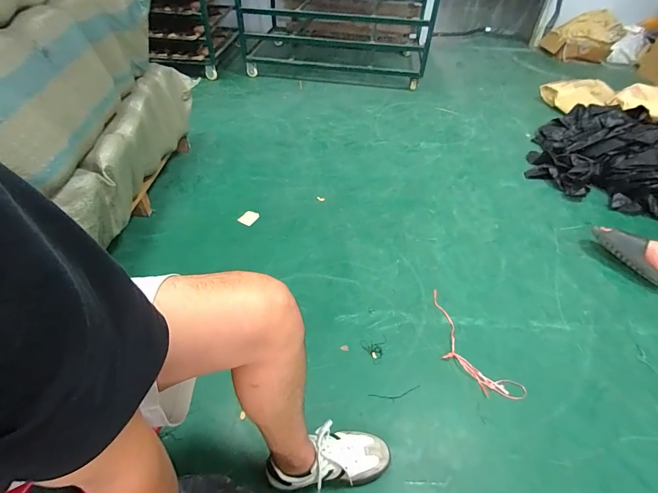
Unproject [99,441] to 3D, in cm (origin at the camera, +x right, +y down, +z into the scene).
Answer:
(-16.0, 13.6, 23.6)

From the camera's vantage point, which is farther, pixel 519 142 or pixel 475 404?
pixel 519 142

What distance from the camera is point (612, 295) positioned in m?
1.120

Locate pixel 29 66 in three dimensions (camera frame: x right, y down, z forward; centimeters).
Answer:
(-67.1, -40.4, 75.7)

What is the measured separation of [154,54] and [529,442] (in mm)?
2477

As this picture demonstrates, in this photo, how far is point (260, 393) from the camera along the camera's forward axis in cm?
52.6

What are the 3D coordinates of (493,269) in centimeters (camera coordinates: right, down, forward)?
(58.2, 8.1, 119.6)

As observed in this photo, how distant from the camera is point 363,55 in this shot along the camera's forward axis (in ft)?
8.329

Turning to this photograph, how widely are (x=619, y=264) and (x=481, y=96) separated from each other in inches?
54.97

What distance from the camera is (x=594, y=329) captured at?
1.024 meters

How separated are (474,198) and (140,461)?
146.5 cm

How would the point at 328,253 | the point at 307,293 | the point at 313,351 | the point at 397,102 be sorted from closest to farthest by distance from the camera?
the point at 313,351 < the point at 307,293 < the point at 328,253 < the point at 397,102

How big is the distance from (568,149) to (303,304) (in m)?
1.504

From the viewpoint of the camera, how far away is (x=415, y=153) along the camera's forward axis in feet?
5.599

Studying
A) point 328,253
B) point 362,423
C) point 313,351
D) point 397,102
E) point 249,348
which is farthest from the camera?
point 397,102

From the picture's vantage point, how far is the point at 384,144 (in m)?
1.767

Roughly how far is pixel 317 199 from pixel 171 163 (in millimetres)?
692

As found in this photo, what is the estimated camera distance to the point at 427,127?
188.4 cm

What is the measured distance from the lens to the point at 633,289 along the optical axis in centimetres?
114.2

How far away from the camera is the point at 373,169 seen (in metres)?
1.603

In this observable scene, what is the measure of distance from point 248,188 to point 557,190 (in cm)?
134.9

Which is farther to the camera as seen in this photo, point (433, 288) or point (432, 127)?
point (432, 127)
